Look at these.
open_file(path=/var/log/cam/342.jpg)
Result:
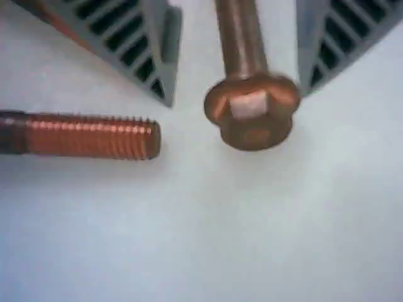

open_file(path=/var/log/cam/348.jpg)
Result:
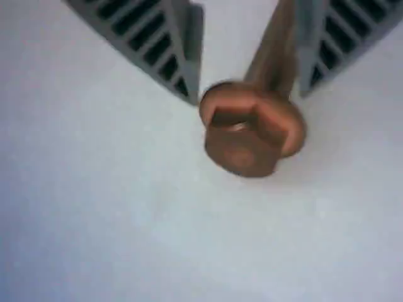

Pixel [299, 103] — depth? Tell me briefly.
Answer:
Somewhere near 13.0 cm.
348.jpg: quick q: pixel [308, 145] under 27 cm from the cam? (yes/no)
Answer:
yes
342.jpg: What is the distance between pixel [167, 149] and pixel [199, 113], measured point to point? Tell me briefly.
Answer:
That's roughly 2.6 cm.
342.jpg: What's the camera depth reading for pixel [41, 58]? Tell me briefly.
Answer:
About 13.6 cm from the camera.
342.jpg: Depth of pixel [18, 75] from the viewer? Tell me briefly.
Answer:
I'd estimate 14.0 cm.
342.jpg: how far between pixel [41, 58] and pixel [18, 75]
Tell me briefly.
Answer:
Estimated: 1.5 cm.
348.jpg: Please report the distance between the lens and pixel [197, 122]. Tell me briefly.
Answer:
13.6 cm.
